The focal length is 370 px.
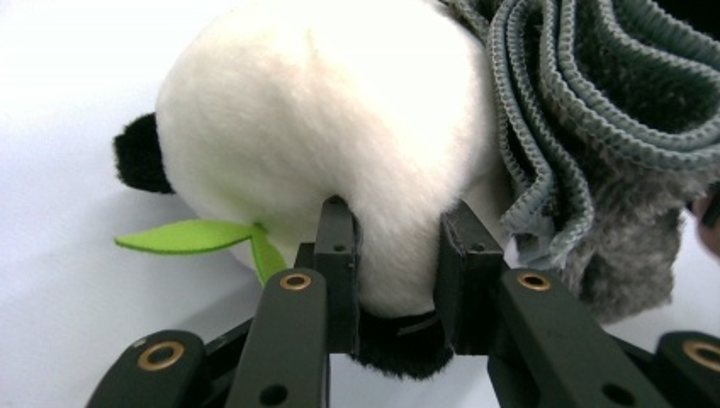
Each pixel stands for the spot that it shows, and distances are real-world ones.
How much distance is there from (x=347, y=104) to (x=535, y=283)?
7.0cm

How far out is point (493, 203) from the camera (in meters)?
0.113

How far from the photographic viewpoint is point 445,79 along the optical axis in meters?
0.118

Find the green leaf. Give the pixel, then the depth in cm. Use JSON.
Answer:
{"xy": [182, 237], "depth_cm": 10.1}

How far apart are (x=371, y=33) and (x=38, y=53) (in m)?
0.169

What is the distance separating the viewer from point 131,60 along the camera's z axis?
19.7 centimetres

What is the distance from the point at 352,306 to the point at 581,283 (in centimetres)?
11.5

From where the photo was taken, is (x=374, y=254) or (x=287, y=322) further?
(x=374, y=254)

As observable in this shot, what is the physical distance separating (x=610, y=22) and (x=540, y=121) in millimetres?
33

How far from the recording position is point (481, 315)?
79 millimetres

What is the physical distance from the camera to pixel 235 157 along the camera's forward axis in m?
0.113

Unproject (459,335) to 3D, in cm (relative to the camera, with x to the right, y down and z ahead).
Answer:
(2.2, 2.9, 8.1)

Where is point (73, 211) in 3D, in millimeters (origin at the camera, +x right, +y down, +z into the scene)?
(-114, 3, 145)

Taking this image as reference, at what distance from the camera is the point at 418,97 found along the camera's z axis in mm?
114

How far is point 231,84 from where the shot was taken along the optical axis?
11.7 cm

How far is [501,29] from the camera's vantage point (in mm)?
121

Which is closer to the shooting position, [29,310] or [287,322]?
[287,322]

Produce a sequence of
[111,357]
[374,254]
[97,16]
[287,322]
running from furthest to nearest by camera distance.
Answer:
1. [97,16]
2. [111,357]
3. [374,254]
4. [287,322]
